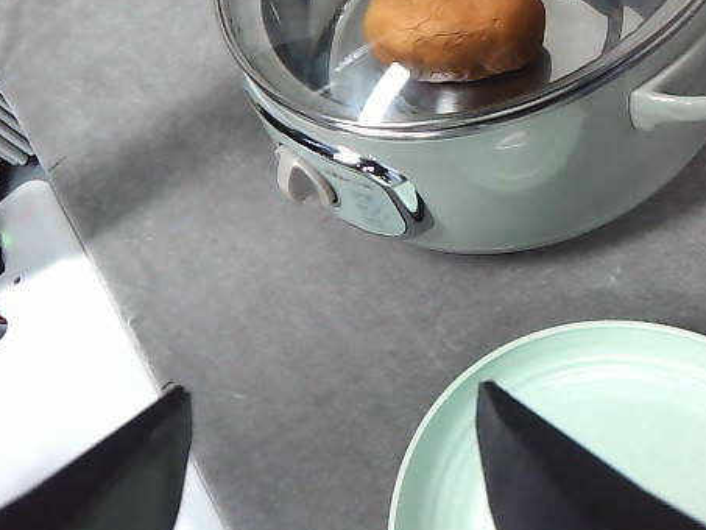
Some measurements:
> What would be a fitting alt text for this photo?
A gripper's dark fingers reach over a grey surface with a pale green plate and a lidded slow cooker.
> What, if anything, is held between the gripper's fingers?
Nothing is held; the fingers are open with a gap between them.
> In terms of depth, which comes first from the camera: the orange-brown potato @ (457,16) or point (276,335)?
The orange-brown potato @ (457,16)
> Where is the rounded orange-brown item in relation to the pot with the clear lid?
inside it, under the lid
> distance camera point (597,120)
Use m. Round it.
0.28 meters
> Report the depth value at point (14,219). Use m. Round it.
0.54 meters
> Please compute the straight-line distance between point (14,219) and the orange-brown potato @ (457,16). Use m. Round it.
0.38 meters
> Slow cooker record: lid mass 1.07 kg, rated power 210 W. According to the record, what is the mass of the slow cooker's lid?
1.07 kg
